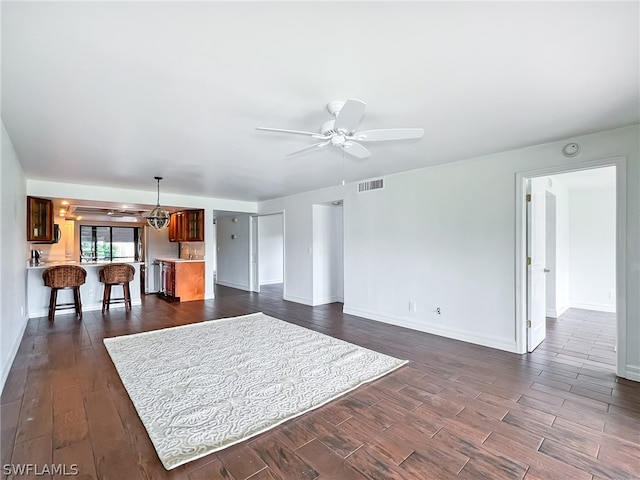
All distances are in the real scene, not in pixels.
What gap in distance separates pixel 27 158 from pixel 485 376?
5.82m

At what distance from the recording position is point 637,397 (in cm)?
261

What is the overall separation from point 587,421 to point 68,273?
6.82m

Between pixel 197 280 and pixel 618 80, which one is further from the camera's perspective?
pixel 197 280

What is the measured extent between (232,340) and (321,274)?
2.80 metres

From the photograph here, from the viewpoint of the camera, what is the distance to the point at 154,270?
8.46m

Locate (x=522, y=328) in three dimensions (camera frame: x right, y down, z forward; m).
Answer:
(2.34, 1.02, 3.62)

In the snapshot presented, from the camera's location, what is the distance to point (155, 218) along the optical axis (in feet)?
19.0

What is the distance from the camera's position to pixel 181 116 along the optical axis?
2.64 m

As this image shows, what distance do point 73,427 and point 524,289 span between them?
173 inches

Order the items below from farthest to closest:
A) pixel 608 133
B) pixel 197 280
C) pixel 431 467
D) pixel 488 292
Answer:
pixel 197 280, pixel 488 292, pixel 608 133, pixel 431 467

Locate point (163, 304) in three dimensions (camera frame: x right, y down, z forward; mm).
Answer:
(-3331, 1373, 6660)

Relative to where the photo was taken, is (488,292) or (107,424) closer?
(107,424)

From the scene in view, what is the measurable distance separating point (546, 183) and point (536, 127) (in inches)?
72.8

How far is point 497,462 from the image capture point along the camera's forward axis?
1.83 meters

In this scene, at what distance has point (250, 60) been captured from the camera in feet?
6.05

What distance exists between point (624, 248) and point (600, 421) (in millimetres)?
1673

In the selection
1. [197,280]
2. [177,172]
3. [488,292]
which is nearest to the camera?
[488,292]

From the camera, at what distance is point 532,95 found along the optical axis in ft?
7.54

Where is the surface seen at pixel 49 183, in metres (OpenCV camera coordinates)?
(-4.58, -0.96, 5.29)

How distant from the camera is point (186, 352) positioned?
3646 millimetres

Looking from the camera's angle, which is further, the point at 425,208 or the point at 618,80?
the point at 425,208

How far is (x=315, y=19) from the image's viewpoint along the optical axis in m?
1.52
